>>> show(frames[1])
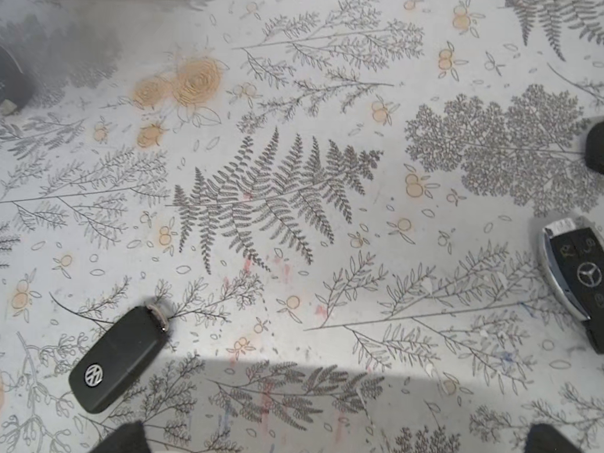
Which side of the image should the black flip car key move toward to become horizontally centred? right
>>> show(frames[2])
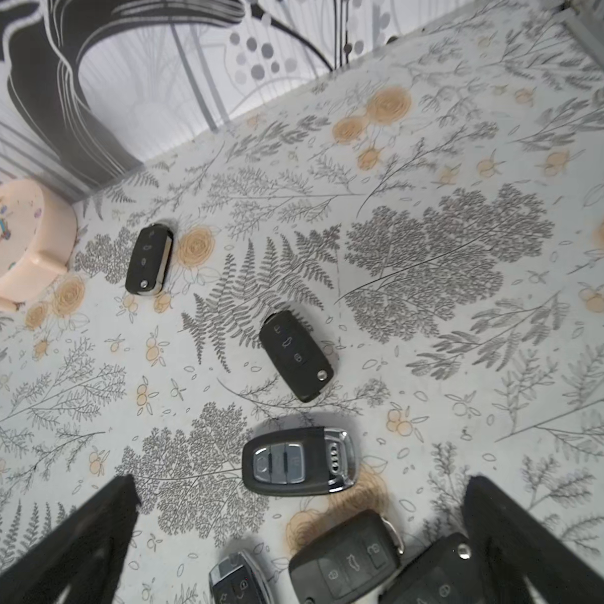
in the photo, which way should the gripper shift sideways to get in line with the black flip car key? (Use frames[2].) left
